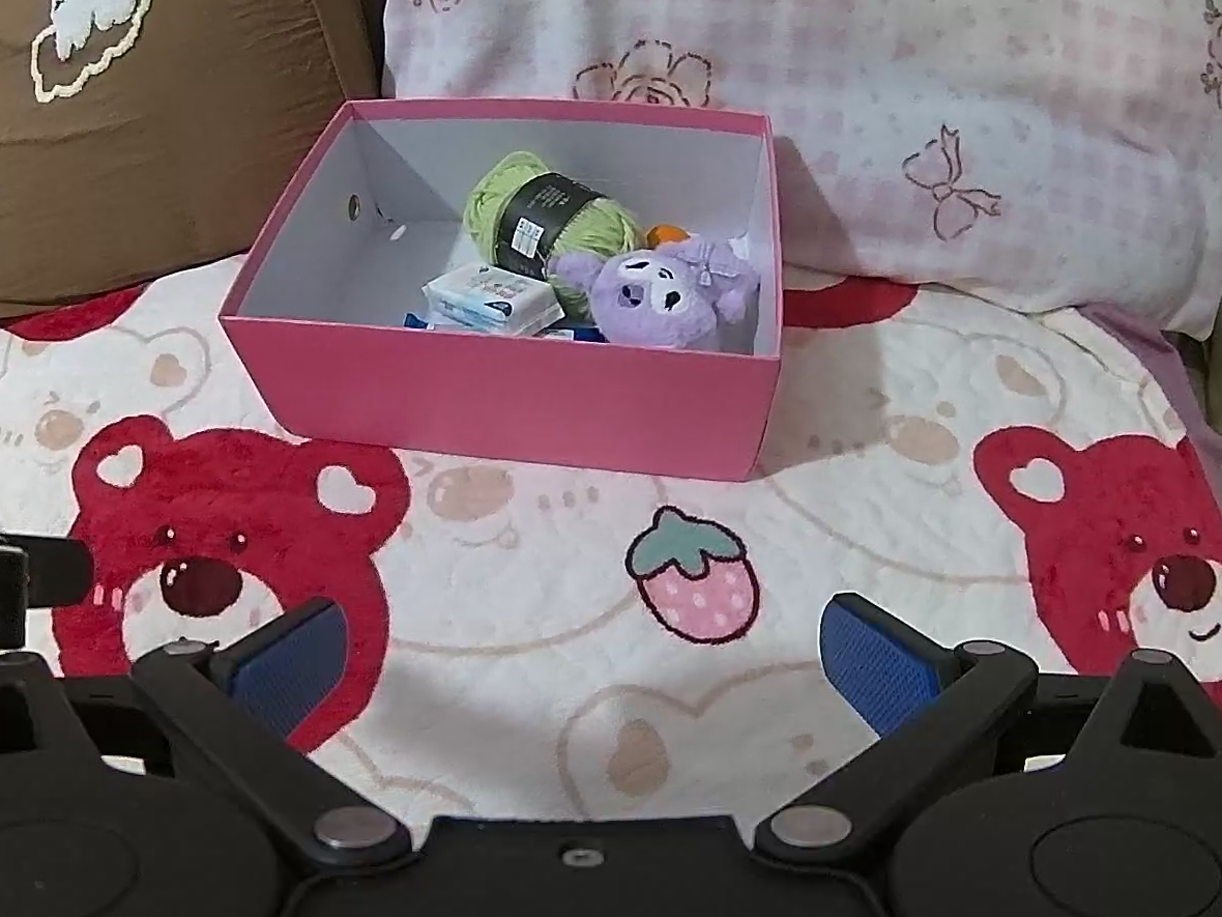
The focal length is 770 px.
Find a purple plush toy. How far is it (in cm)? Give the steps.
Position in the image: (650, 298)
Opposite edges: (570, 285), (750, 297)
Apparent size = sqrt((750 - 570)^2 + (297 - 285)^2) = 180 px
Real size: about 10.5 cm
Distance = focal length * real size / apparent size = 770 * 10.5 / 180 = 44.9 cm
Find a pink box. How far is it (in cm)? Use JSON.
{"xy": [364, 224], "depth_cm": 53.1}
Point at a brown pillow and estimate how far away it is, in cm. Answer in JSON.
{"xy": [93, 111], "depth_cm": 44.3}
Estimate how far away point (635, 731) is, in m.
0.35
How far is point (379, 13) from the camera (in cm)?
50.2
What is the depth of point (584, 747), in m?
0.35
